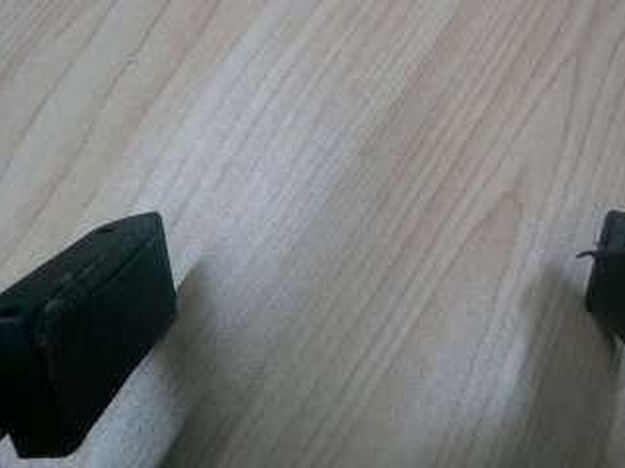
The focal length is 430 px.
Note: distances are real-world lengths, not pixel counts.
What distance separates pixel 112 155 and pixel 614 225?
0.385 feet

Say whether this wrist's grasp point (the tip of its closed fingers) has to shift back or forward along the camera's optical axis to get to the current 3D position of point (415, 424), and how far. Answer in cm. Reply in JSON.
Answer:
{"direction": "back", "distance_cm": 2.5}

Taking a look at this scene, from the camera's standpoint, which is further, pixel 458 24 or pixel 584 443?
pixel 458 24

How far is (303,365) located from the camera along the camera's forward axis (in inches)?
3.61

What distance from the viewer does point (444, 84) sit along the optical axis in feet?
0.385

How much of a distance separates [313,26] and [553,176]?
0.271 feet

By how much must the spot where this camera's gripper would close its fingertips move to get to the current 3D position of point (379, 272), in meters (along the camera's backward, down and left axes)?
(0.012, 0.007, 0.004)

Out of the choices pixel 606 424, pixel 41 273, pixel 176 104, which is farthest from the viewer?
pixel 176 104

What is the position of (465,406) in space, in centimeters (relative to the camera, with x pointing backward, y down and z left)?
(-8.6, 3.6, -3.2)

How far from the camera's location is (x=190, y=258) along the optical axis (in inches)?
4.05

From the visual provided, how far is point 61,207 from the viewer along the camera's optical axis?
0.111 metres

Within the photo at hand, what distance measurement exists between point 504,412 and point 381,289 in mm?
36

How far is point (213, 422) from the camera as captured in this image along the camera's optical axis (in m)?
0.089

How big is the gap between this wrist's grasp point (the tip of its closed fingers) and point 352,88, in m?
0.045

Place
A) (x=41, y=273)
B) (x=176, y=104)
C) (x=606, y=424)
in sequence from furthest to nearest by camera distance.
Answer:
(x=176, y=104)
(x=606, y=424)
(x=41, y=273)

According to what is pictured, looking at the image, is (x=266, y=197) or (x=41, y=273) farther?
(x=266, y=197)

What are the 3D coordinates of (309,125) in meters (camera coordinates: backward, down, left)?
(-0.115, -0.029, 0.001)

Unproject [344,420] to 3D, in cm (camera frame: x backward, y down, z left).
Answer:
(-8.7, 3.8, -0.7)

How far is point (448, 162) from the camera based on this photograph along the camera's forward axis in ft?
0.353

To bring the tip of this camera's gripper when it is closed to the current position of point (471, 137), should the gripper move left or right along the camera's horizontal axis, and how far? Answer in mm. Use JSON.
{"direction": "right", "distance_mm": 23}

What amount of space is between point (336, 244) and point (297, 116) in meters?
0.039

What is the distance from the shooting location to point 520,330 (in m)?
0.090

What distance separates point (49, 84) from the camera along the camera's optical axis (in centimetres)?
12.7

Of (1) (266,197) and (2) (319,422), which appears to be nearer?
(2) (319,422)

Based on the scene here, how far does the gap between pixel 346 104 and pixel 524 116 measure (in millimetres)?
49

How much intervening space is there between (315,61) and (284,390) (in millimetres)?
90

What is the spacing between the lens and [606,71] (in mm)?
115
